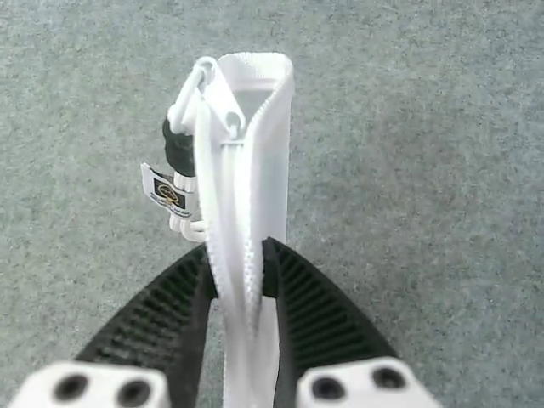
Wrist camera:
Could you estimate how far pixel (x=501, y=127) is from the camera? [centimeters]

31.2 centimeters

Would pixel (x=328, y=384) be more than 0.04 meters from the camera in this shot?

Yes

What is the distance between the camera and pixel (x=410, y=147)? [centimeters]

31.7 centimeters

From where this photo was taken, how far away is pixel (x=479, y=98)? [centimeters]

32.2 centimeters

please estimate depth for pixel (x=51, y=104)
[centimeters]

37.6 centimeters

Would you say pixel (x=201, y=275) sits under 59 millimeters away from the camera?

No

